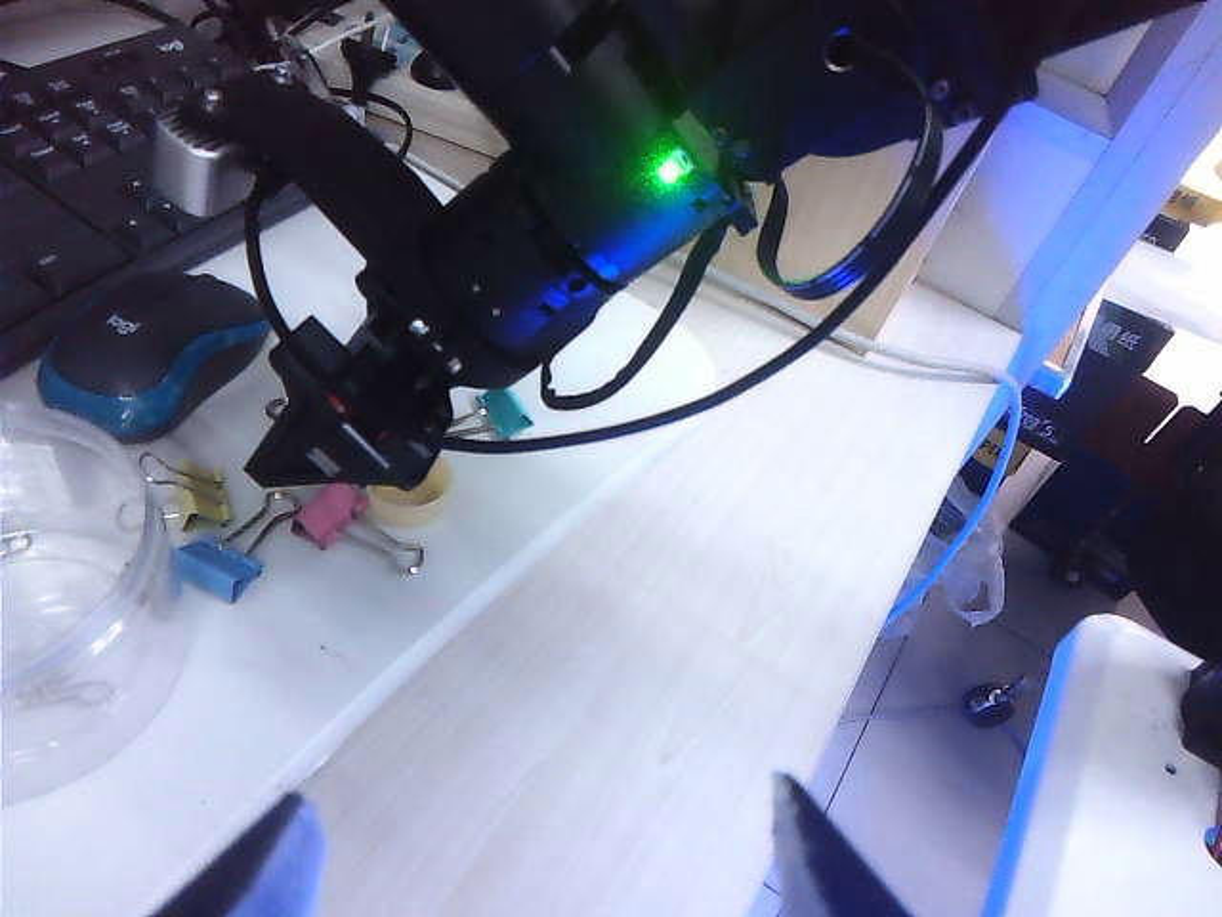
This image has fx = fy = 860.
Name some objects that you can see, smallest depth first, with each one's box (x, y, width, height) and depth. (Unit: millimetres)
1. clear plastic jar: [0, 405, 191, 399], 265 mm
2. blue binder clip: [176, 491, 126, 113], 306 mm
3. yellow binder clip: [139, 453, 94, 76], 326 mm
4. black computer mouse: [38, 271, 231, 170], 327 mm
5. pink binder clip: [292, 483, 77, 65], 331 mm
6. black keyboard: [0, 27, 244, 349], 385 mm
7. black box: [1020, 300, 154, 160], 1201 mm
8. clear plastic bag: [903, 478, 101, 149], 1354 mm

